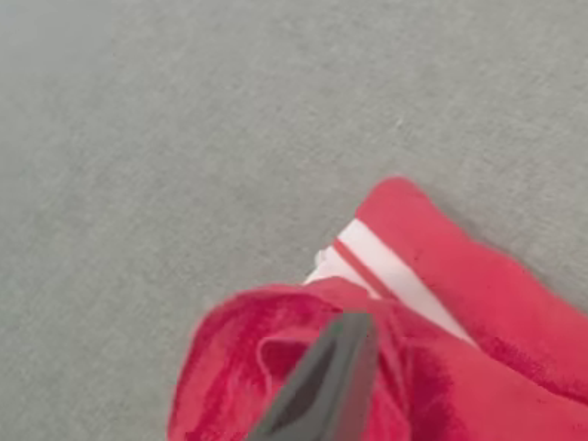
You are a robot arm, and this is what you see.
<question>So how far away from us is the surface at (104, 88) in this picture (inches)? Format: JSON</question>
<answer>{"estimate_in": 16.6}</answer>
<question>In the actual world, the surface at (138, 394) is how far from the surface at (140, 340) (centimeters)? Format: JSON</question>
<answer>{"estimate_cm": 2.2}</answer>
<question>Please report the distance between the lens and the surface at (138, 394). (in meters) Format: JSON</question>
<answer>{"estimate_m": 0.309}</answer>
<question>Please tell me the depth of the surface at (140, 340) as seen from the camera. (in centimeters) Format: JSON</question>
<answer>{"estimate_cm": 32.0}</answer>
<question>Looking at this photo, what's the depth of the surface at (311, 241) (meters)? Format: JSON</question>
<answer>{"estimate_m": 0.299}</answer>
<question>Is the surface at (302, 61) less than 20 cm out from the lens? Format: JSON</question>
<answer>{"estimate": false}</answer>
